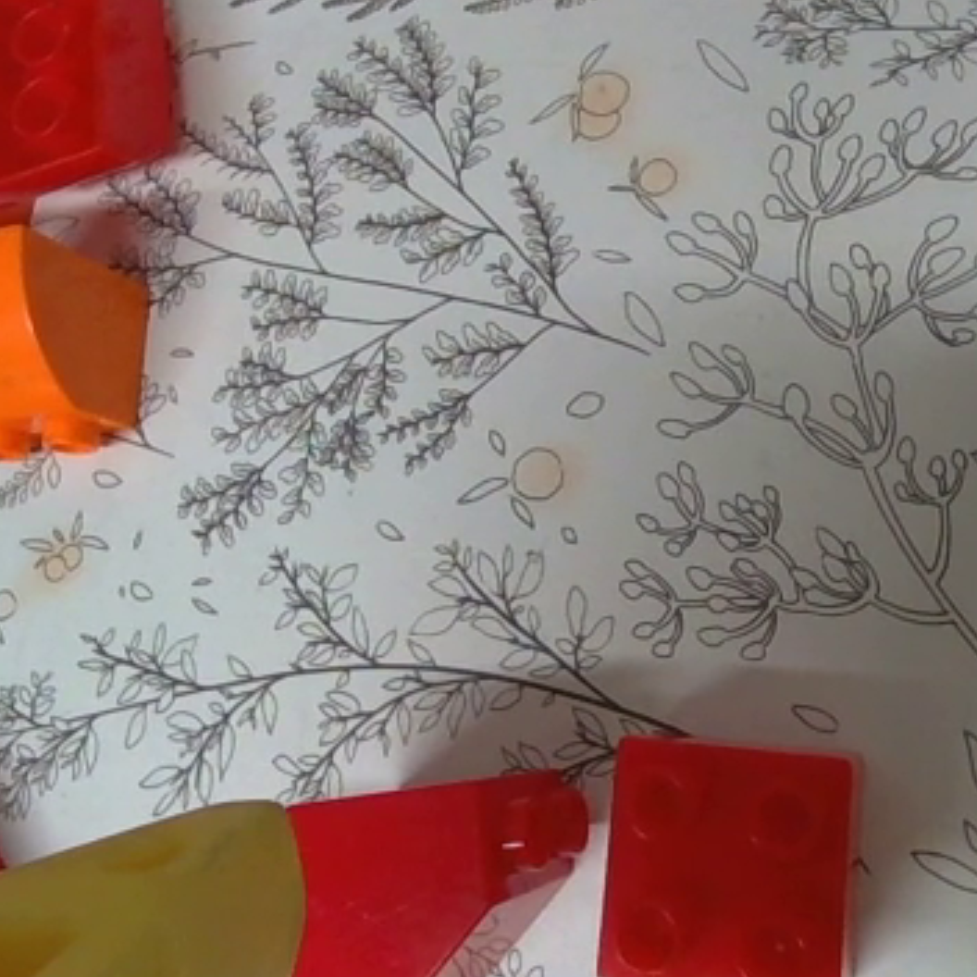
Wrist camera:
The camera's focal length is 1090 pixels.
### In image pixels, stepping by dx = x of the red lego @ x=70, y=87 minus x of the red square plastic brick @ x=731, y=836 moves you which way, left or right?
left

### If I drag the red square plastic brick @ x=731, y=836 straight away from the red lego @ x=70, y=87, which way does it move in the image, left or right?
right

